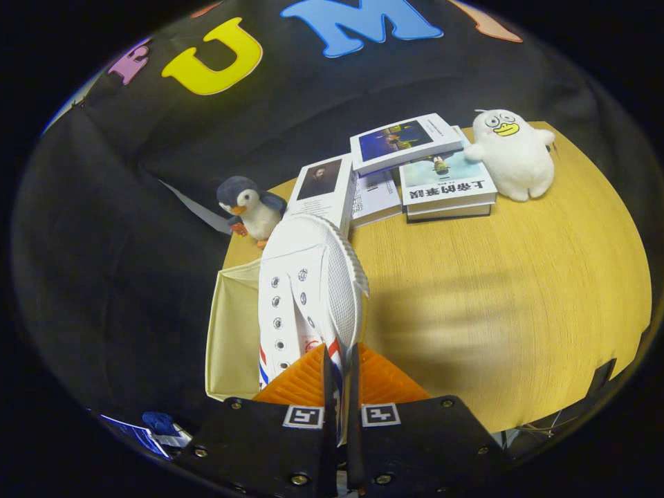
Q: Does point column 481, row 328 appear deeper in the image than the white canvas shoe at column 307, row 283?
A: Yes
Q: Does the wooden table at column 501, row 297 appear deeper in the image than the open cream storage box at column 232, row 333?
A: No
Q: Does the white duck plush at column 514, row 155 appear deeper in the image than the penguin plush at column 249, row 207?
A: No
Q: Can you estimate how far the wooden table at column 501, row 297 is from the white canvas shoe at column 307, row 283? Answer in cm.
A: About 31.4 cm
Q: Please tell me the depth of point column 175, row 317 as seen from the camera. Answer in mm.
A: About 794 mm
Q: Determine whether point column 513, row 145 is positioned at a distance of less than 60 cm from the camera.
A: Yes
